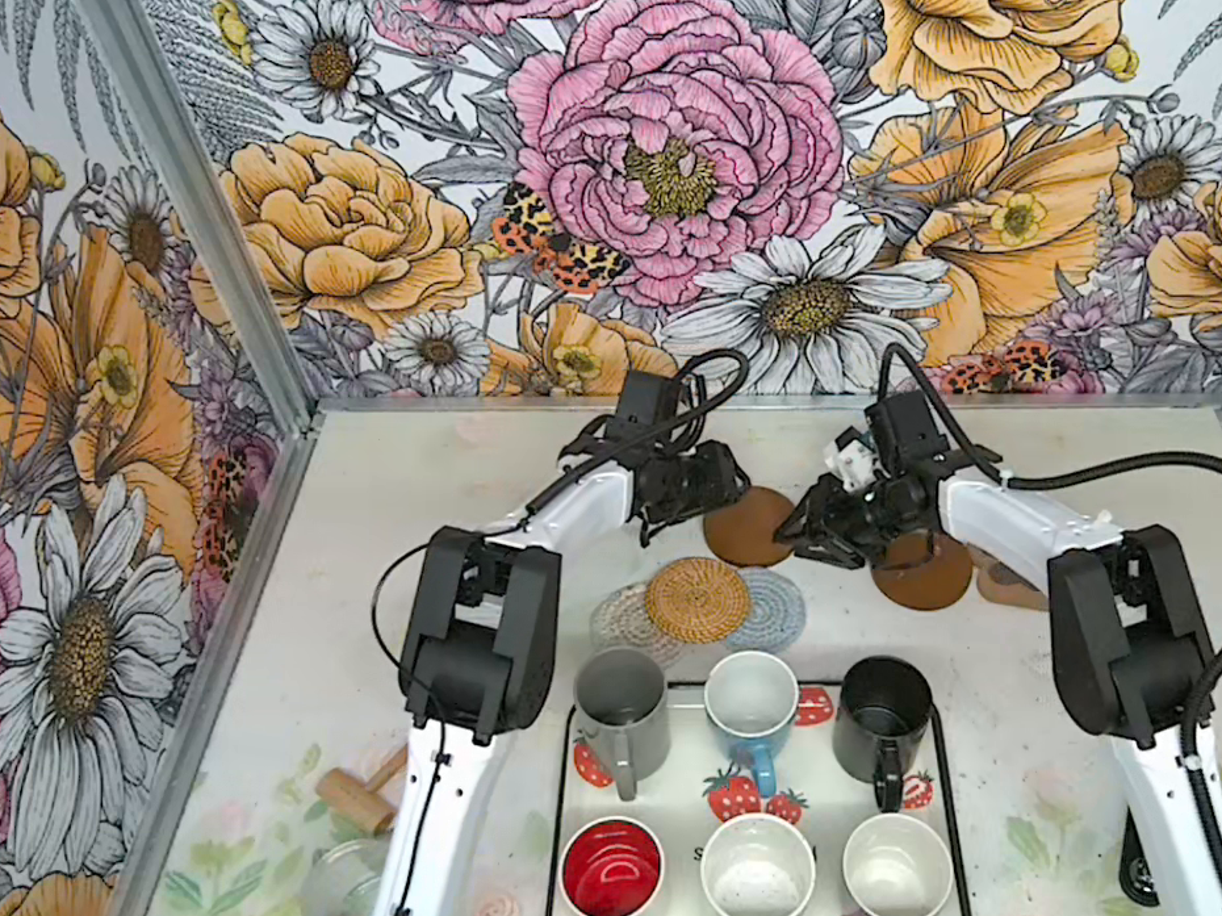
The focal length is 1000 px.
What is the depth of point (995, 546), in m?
0.800
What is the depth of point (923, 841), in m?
0.892
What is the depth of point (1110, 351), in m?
1.244
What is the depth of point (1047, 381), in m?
1.283
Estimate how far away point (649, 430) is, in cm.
93.8
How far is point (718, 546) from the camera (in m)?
1.102
